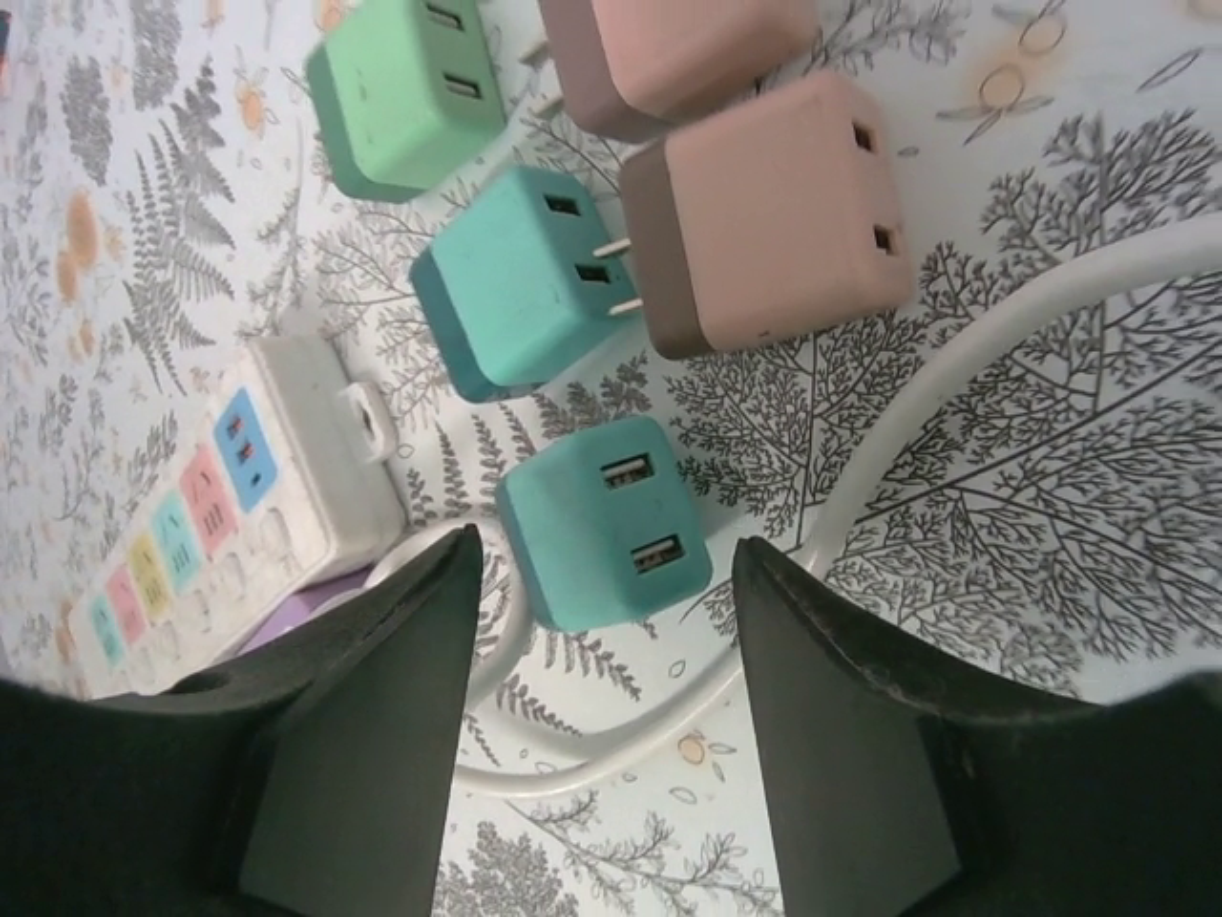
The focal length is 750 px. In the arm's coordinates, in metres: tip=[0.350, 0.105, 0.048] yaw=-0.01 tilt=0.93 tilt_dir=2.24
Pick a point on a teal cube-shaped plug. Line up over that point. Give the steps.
Teal cube-shaped plug: at (600, 520)
Spot straight below the gripper: (621, 546)
Error right in the image: about -0.004 m
Error up in the image: about 0.005 m
Image right, in the arm's axes = (cos(yaw), sin(yaw)) = (cos(-0.01), sin(-0.01)) = (1.000, -0.010)
Image up, in the arm's axes = (-sin(yaw), cos(yaw)) = (0.010, 1.000)
Move = error right * image right + error up * image up = -0.004 * (1.000, -0.010) + 0.005 * (0.010, 1.000) = (-0.004, 0.005) m
Target = tip + move = (0.350, 0.105) + (-0.004, 0.005) = (0.346, 0.110) m
Distance to move = sqrt((-0.004)^2 + 0.005^2) = 0.006 m
Already lined up (within 0.02 m)? 0.006 < 0.02, so yes
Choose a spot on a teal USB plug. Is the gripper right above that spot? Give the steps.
Teal USB plug: at (520, 297)
Spot straight below the gripper: (621, 546)
Error right in the image: about -0.031 m
Error up in the image: about 0.050 m
Image right, in the arm's axes = (cos(yaw), sin(yaw)) = (cos(-0.01), sin(-0.01)) = (1.000, -0.010)
Image up, in the arm's axes = (-sin(yaw), cos(yaw)) = (0.010, 1.000)
Move = error right * image right + error up * image up = -0.031 * (1.000, -0.010) + 0.050 * (0.010, 1.000) = (-0.030, 0.050) m
Target = tip + move = (0.350, 0.105) + (-0.030, 0.050) = (0.320, 0.155) m
Distance to move = sqrt((-0.030)^2 + 0.050^2) = 0.058 m
Lined up (within 0.02 m)? 0.058 >= 0.02, so no
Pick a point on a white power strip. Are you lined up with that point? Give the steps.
White power strip: at (277, 505)
Spot straight below the gripper: (621, 546)
Error right in the image: about -0.143 m
Error up in the image: about -0.015 m (measured parallel to the ground, though from here the point appears above the landing spot)
Image right, in the arm's axes = (cos(yaw), sin(yaw)) = (cos(-0.01), sin(-0.01)) = (1.000, -0.010)
Image up, in the arm's axes = (-sin(yaw), cos(yaw)) = (0.010, 1.000)
Move = error right * image right + error up * image up = -0.143 * (1.000, -0.010) + (-0.015) * (0.010, 1.000) = (-0.143, -0.014) m
Target = tip + move = (0.350, 0.105) + (-0.143, -0.014) = (0.207, 0.091) m
Distance to move = sqrt((-0.143)^2 + (-0.014)^2) = 0.144 m
Lined up (within 0.02 m)? 0.144 >= 0.02, so no
